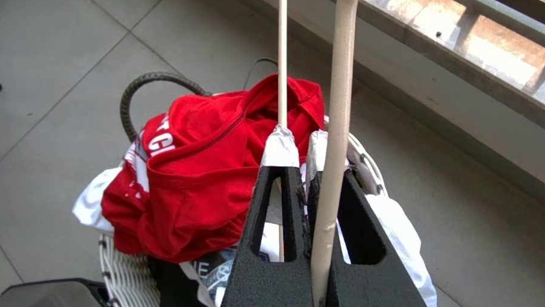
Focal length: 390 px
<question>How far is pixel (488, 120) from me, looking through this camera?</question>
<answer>About 61.5 centimetres from the camera.</answer>
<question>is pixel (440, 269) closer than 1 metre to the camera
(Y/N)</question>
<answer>Y</answer>
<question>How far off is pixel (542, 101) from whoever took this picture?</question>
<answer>Roughly 49.3 centimetres.</answer>
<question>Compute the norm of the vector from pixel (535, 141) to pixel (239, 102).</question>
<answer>It's about 43.1 centimetres.</answer>
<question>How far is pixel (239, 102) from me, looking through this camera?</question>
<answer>Approximately 47.4 centimetres.</answer>
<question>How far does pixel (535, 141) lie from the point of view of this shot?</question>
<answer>56.5 centimetres or so.</answer>
